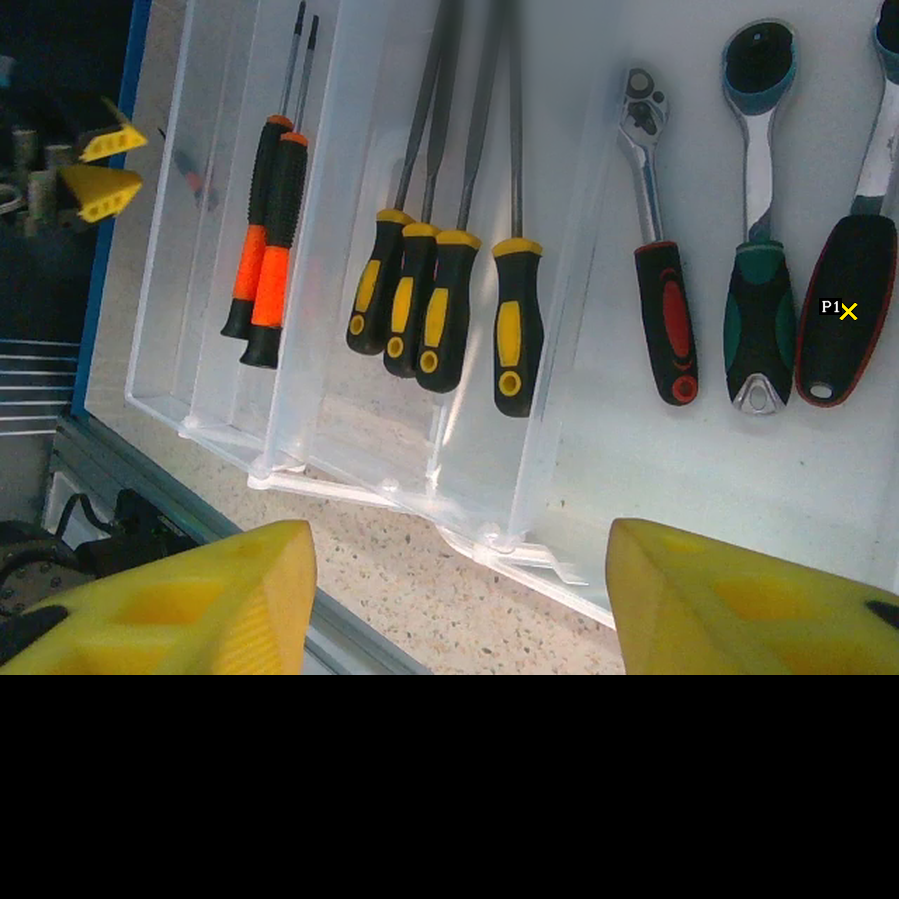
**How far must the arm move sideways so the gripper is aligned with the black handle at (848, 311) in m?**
For the black handle at (848, 311): 0.133 meters to the right.

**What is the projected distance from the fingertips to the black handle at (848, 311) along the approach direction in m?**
0.104 meters from the fingertips.

